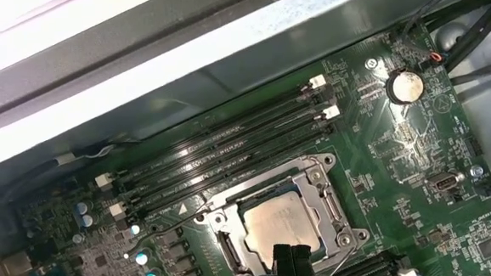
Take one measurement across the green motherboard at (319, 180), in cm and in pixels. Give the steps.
Real size ≈ 28.8 cm
Opposite edges: (59, 180), (487, 181)
Size in the image = √((487 − 59)² + (181 − 180)²) = 428 px
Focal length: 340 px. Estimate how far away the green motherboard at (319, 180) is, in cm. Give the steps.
Distance = focal length × real size ÷ size in the image = 340 × 28.8 ÷ 428 = 22.9 cm
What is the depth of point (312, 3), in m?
0.075
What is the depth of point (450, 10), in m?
0.235
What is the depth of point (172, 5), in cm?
7.4
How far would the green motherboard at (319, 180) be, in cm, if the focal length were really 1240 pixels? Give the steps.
Distance = focal length × real size ÷ size in the image = 1240 × 28.8 ÷ 428 = 83.4 cm
